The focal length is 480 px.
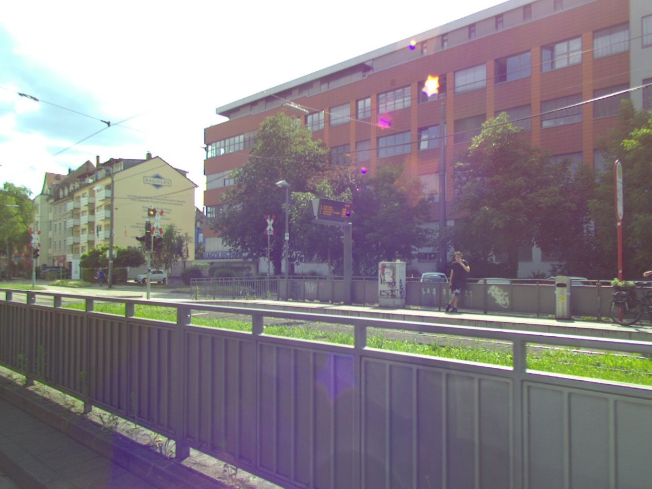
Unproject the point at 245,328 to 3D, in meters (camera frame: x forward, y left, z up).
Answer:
(11.89, 1.99, -2.04)

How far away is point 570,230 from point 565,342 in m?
15.2

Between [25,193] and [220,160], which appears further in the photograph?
[25,193]

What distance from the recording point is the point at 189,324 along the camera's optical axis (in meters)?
12.7

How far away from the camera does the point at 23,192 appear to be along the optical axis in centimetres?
7678

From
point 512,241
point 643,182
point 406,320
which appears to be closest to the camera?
point 406,320

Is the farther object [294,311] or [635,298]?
[294,311]

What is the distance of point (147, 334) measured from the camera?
34.6 ft

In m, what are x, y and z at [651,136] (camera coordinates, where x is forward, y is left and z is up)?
(20.48, -13.85, 4.45)

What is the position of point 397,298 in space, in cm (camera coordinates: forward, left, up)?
(1483, -222, -164)

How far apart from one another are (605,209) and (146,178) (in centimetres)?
6321

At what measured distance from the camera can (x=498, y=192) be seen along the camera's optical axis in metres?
23.9

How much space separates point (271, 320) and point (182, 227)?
62.7m

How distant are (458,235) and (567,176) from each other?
5.99m

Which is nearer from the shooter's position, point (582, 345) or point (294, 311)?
point (582, 345)

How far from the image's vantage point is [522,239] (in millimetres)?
26353

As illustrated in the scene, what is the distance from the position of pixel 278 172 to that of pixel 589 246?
20775 mm

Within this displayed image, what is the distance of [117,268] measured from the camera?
50344 mm

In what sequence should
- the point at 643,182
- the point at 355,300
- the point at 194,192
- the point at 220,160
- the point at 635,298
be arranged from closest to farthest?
the point at 635,298 < the point at 355,300 < the point at 643,182 < the point at 220,160 < the point at 194,192

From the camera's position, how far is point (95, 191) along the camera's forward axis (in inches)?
2683

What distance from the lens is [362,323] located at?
1317 cm

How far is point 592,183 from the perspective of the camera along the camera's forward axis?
23.4 metres

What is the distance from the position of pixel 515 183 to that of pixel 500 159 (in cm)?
275
